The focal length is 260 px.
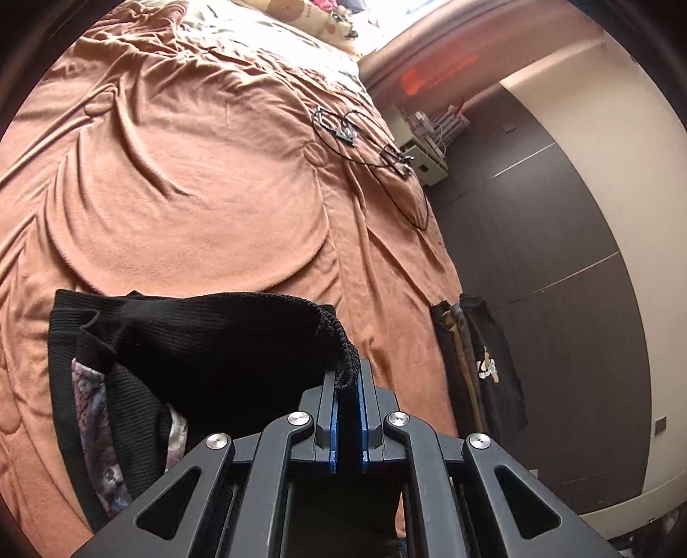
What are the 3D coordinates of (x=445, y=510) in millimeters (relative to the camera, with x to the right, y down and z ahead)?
(23, 48, 42)

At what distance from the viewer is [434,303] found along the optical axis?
51.8 centimetres

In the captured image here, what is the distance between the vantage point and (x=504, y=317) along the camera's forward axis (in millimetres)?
1220

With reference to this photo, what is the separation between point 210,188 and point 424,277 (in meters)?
0.427

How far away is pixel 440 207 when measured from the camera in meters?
1.516

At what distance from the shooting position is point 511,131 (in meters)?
1.147

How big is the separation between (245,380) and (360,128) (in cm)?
60.4

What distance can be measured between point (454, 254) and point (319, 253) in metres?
1.303

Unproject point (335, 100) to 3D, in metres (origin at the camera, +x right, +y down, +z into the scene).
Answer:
(-0.023, -0.506, 0.540)

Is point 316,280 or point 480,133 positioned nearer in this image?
point 316,280

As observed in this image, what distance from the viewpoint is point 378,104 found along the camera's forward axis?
1240 millimetres

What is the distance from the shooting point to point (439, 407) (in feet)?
1.332

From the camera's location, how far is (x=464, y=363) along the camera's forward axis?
0.439 meters

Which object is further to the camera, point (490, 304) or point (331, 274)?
point (490, 304)

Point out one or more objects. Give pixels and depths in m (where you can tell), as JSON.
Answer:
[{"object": "thin black cable", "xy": [393, 199]}, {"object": "black knit garment", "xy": [214, 343], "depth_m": 0.124}]

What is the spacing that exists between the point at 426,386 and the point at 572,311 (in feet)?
3.768

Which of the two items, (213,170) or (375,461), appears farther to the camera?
(213,170)

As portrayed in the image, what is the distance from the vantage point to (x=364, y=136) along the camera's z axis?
1.751ft
